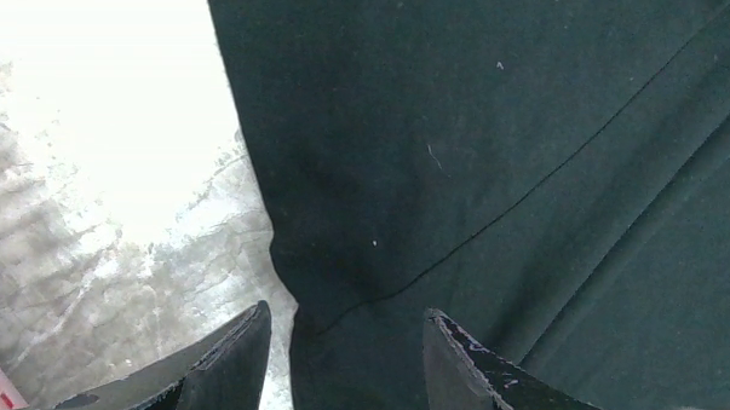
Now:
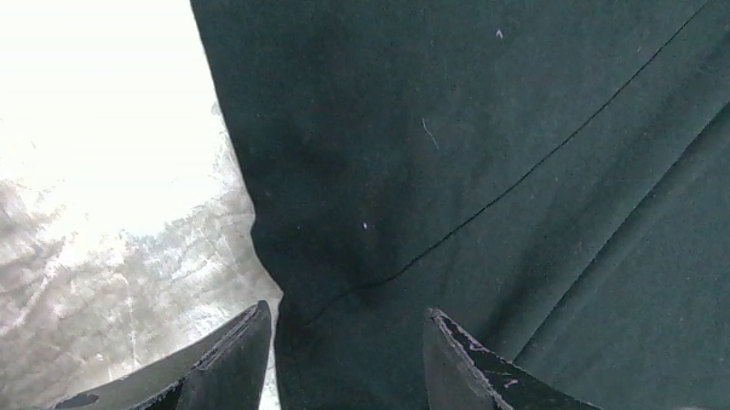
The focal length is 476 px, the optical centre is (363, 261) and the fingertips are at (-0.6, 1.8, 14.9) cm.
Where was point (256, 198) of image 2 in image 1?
[274, 217]
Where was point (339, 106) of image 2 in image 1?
[352, 133]
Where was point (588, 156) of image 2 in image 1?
[585, 178]
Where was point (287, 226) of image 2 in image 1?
[303, 243]
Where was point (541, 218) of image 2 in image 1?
[540, 235]
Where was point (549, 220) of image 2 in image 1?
[547, 238]
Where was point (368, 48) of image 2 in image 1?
[378, 80]
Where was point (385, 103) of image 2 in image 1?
[394, 130]
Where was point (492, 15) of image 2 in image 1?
[493, 48]
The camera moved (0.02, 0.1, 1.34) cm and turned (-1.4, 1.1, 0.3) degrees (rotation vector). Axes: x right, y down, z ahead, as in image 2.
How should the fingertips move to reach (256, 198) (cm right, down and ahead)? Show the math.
Match in image 1: (274, 217)
Lens distortion: small
With the camera's turn undone = (274, 217) rotated by (1.4, -1.1, -0.3) degrees = (264, 206)
Parallax in x = 264 - 256 = 8 px, too small to triangulate
Estimated depth ~ 17.1 cm
Right of the camera = (x - centre x) * depth / focal length = (256 - 363) * 17.1 / 476 = -3.8 cm
Down from the camera = (y - centre y) * depth / focal length = (198 - 261) * 17.1 / 476 = -2.3 cm
Offset = (right, down, depth) - fingertips = (-3.8, -2.3, 17.1) - (-0.6, 1.8, 14.9) = (-3.2, -4.1, 2.2) cm
Is that point where the fingertips would close? no
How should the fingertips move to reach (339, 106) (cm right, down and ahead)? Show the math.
Match in image 1: (352, 133)
Lens distortion: small
With the camera's turn undone = (352, 133) rotated by (1.4, -1.1, -0.3) degrees = (342, 120)
Parallax in y = 120 - 106 = 14 px
Pixels from centre = 120 - 261 = -141 px
Depth = (focal length * move down - pixels from centre * move ahead) / parallax = (476 * 0.1 - (-141) * 1.34) / 14 = (47.6 - (-188.94)) / 14 = 236.54 / 14 = 16.9 cm
Right of the camera = (x - centre x) * depth / focal length = (339 - 363) * 16.9 / 476 = -0.9 cm
Down from the camera = (y - centre y) * depth / focal length = (106 - 261) * 16.9 / 476 = -5.5 cm
Offset = (right, down, depth) - fingertips = (-0.9, -5.5, 16.9) - (-0.6, 1.8, 14.9) = (-0.3, -7.3, 2.0) cm
Is that point where the fingertips would close? no
